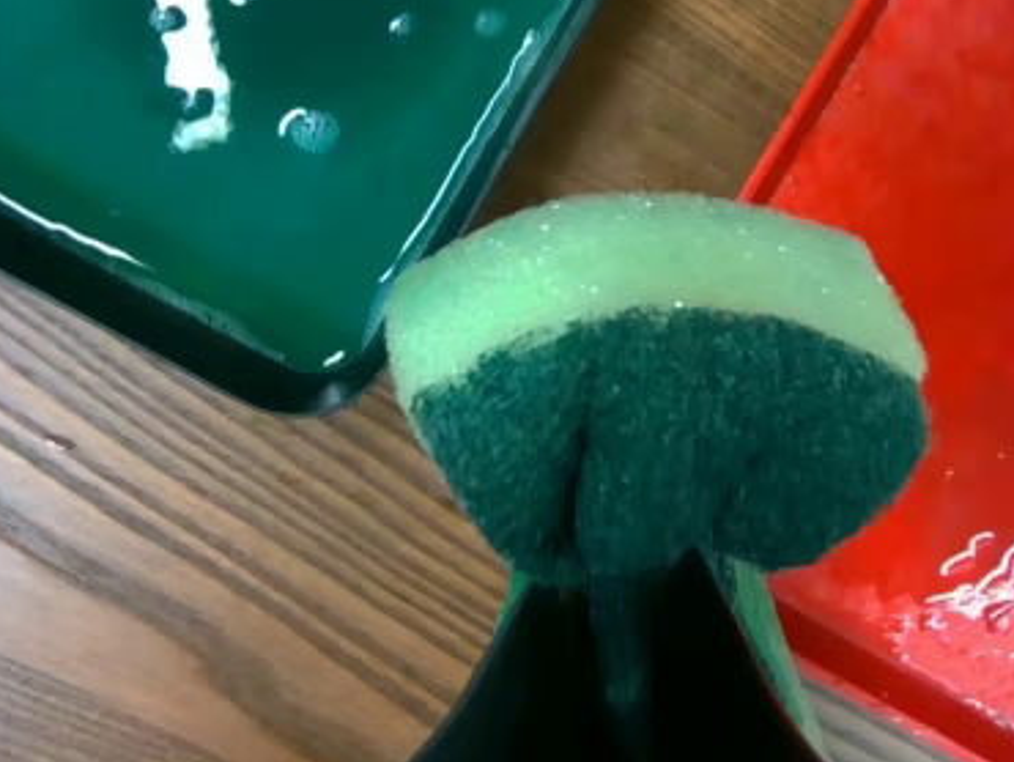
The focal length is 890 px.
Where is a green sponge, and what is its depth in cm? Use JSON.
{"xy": [653, 343], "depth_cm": 7.5}
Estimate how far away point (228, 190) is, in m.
0.258
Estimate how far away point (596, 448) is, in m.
0.078
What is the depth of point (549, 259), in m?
0.079
